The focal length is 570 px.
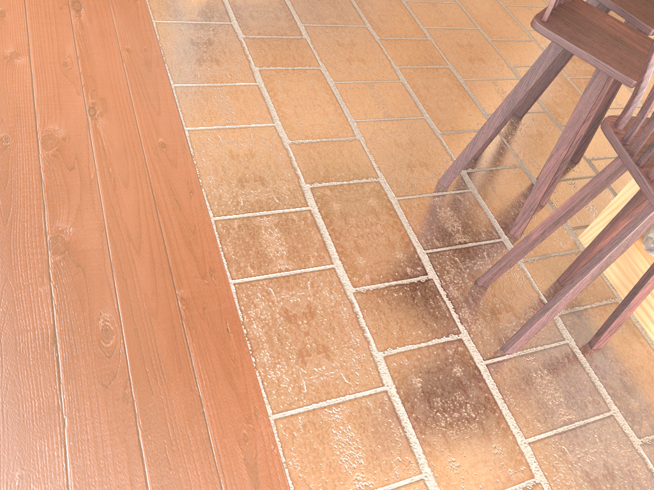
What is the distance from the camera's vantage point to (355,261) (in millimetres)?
2236

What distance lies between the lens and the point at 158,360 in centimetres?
180

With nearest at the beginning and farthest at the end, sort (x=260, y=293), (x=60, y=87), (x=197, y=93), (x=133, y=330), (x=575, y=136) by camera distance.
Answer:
1. (x=133, y=330)
2. (x=260, y=293)
3. (x=575, y=136)
4. (x=60, y=87)
5. (x=197, y=93)

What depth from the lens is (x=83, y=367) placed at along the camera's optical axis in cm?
173

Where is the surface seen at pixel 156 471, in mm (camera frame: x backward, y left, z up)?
(-1596, 480, -638)

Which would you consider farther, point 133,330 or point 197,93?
point 197,93

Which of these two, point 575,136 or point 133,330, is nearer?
point 133,330

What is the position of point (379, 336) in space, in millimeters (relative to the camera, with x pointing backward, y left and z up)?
(-2049, -191, -331)

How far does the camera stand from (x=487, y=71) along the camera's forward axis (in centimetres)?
339

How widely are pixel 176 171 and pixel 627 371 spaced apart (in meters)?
1.96

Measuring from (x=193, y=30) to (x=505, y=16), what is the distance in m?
2.19

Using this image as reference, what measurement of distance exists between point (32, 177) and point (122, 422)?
1.03 m

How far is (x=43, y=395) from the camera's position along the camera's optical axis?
1.65 metres

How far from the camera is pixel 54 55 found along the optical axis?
257 cm

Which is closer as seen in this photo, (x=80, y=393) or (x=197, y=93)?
(x=80, y=393)

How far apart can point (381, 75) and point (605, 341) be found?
1758 millimetres

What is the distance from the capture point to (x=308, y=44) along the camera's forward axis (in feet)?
10.2

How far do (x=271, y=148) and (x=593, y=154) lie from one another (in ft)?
5.91

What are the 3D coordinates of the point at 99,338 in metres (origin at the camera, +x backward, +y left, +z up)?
(-1.80, 0.72, -0.30)

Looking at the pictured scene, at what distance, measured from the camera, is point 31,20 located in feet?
8.80

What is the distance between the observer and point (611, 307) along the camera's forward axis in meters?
2.42

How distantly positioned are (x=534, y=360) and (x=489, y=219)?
70 cm

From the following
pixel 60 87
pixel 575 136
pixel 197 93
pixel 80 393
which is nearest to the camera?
pixel 80 393
